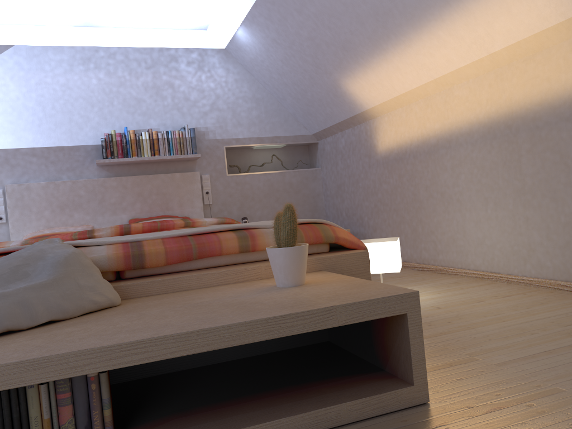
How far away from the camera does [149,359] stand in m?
1.10

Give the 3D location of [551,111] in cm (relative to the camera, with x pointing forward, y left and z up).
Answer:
(252, -135, 52)

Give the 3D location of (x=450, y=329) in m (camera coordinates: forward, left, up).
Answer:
(2.03, -0.67, -0.47)

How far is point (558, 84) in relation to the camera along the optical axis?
247 centimetres

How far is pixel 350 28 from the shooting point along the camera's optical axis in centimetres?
340

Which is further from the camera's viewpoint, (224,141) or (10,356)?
(224,141)

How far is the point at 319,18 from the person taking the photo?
11.6 ft

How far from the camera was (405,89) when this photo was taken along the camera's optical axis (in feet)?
11.6

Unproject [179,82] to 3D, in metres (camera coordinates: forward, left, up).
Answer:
(4.78, 1.03, 1.27)

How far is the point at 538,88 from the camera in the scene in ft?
8.45

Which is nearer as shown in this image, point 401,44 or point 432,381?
point 432,381

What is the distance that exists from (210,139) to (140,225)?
1.57 m

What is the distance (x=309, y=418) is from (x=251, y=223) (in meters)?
1.32

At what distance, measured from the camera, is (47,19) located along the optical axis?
14.0ft

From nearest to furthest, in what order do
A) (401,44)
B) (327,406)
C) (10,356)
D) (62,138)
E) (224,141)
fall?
1. (10,356)
2. (327,406)
3. (401,44)
4. (62,138)
5. (224,141)

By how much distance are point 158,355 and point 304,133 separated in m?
4.28

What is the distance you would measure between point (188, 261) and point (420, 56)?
2147 millimetres

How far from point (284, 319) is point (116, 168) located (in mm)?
3766

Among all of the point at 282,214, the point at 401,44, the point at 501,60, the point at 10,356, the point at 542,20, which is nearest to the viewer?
the point at 10,356

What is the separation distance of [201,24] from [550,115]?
10.9 ft

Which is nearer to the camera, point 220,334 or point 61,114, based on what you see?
point 220,334

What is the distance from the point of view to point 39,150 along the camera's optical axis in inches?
171

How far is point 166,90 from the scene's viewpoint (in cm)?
473
